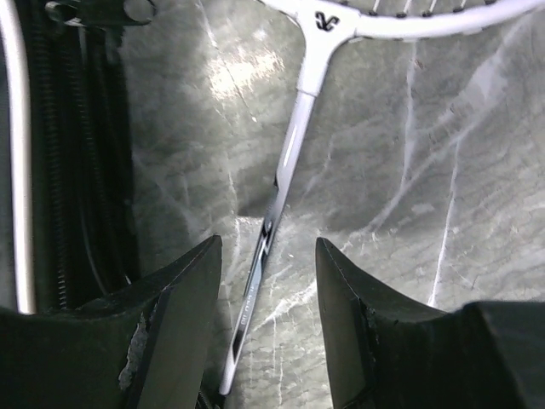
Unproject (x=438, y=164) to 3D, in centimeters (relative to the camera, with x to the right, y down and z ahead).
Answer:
(6.6, -1.6, 13.8)

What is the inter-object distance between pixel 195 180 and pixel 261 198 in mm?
32

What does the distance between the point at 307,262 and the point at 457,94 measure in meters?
0.099

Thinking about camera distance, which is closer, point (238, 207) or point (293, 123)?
point (293, 123)

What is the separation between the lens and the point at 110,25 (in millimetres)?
131

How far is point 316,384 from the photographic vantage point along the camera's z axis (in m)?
0.208

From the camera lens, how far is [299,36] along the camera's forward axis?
12.5 centimetres

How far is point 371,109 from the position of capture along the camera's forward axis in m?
0.133

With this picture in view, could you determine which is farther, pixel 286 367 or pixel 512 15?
pixel 286 367

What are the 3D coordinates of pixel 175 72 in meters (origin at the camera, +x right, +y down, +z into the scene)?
(-0.043, -0.054, 0.138)

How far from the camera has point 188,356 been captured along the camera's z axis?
3.84 inches

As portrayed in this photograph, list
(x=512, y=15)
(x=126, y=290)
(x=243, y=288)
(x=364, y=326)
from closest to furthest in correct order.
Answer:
(x=364, y=326) < (x=126, y=290) < (x=512, y=15) < (x=243, y=288)

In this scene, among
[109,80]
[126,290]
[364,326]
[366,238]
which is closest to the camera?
[364,326]

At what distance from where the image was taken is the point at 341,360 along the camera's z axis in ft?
0.277

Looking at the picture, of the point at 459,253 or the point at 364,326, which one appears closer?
the point at 364,326

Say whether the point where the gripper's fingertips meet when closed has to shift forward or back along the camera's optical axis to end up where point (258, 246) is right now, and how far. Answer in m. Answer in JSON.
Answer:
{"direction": "forward", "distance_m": 0.020}

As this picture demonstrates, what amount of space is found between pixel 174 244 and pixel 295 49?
4.44 inches

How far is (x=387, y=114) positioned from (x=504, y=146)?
0.048 m

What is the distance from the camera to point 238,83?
0.447ft

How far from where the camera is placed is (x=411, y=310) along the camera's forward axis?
70 mm

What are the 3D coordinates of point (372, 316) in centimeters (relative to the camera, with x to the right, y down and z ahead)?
(1.8, 2.2, 6.5)

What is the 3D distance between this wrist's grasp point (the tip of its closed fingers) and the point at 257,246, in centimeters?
2.1

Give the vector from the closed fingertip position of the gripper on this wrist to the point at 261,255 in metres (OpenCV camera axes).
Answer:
(-0.003, 0.008, 0.022)

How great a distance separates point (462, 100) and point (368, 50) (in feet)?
0.134

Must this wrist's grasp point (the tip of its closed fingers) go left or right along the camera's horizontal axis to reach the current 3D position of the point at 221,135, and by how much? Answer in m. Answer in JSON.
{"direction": "left", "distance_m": 0.020}

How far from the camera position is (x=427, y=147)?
13.6cm

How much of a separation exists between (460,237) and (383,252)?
3.4cm
